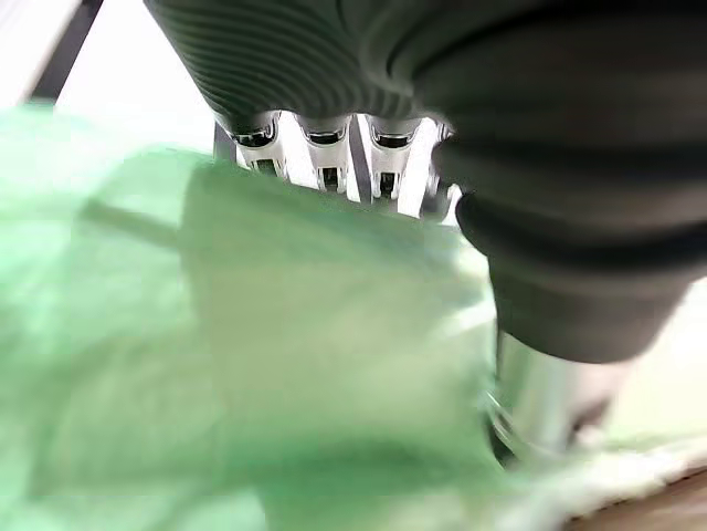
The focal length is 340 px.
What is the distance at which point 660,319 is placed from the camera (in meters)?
0.067

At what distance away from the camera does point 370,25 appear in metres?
0.054

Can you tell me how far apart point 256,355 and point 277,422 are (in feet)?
0.073

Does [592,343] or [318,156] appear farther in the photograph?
[318,156]

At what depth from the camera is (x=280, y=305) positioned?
4.74 inches

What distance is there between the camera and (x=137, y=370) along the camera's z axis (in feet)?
0.391

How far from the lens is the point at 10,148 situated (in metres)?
0.148

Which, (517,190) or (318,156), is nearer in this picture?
(517,190)

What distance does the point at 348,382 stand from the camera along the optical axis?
0.110m

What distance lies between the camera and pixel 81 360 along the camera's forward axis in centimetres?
12.0

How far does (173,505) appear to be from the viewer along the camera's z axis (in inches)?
3.79

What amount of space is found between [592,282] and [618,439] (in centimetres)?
11.4

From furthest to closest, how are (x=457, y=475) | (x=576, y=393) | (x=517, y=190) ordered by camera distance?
(x=457, y=475)
(x=576, y=393)
(x=517, y=190)

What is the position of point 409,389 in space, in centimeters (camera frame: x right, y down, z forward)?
(1.6, 3.4, 11.1)

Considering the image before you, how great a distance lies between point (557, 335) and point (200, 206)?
121 mm

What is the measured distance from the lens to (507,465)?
100 mm

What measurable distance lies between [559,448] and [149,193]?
164 mm

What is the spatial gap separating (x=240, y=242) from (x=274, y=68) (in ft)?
0.230

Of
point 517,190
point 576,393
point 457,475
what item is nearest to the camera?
point 517,190

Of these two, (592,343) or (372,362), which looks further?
(372,362)

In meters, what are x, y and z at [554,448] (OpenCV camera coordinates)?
(0.049, 0.041, 0.088)

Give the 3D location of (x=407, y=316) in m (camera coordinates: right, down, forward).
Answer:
(0.016, 0.011, 0.119)
